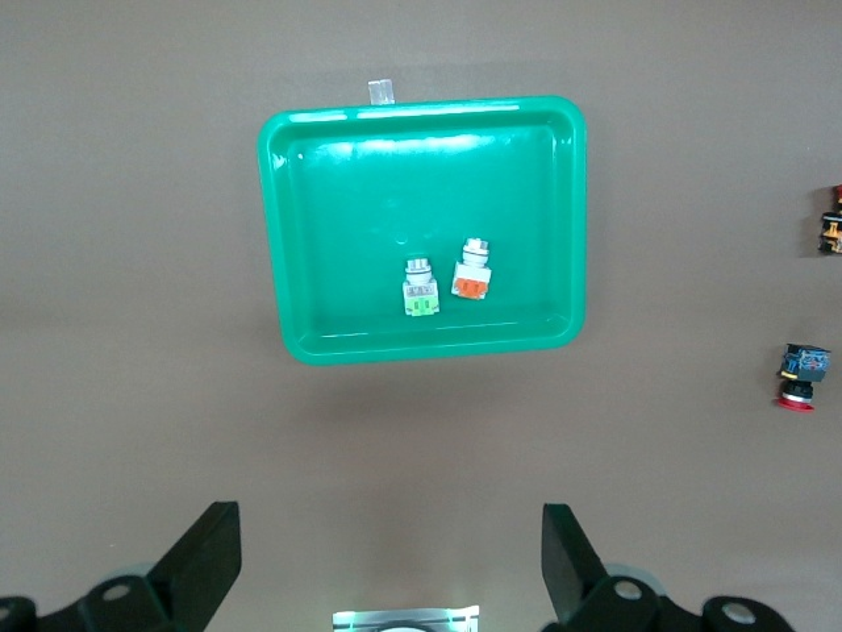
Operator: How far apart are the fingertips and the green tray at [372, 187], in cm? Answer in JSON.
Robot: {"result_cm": 43.7}
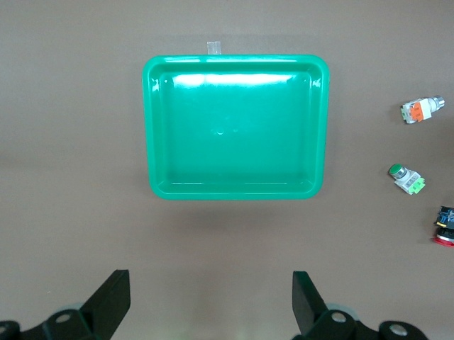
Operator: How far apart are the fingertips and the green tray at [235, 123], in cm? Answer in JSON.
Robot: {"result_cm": 39.9}
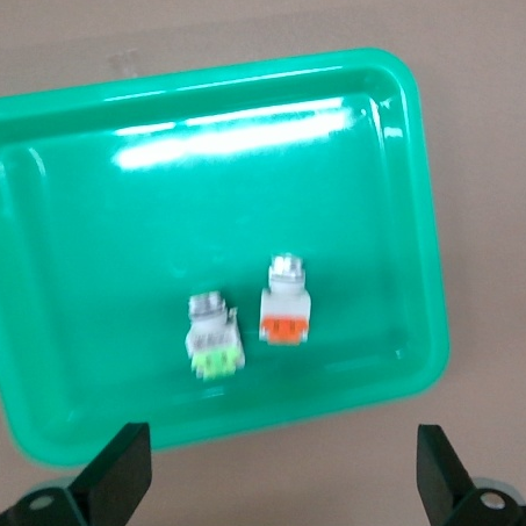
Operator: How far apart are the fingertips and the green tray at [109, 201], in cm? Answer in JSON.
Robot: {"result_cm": 24.8}
